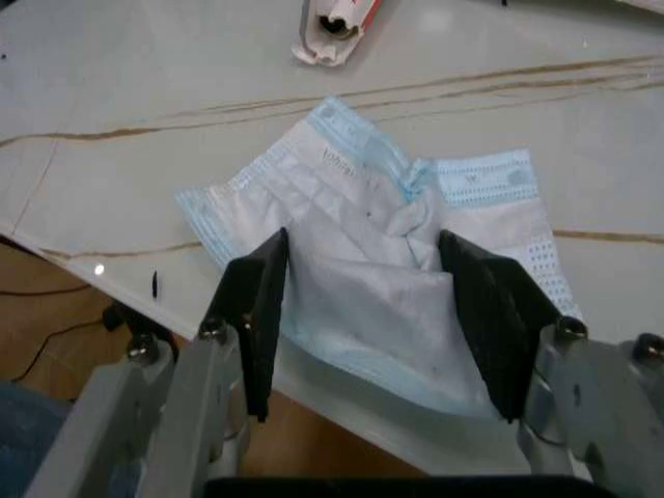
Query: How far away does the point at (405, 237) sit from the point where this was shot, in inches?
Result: The depth is 5.2 inches.
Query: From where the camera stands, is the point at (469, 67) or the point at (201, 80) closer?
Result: The point at (469, 67).
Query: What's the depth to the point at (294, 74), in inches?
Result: 7.8 inches from the camera.
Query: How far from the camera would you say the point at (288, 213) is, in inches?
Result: It's about 5.4 inches away.
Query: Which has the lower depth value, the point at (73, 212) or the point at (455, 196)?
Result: The point at (455, 196) is closer to the camera.
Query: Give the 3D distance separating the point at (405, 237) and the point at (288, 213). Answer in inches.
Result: It comes to 1.8 inches.
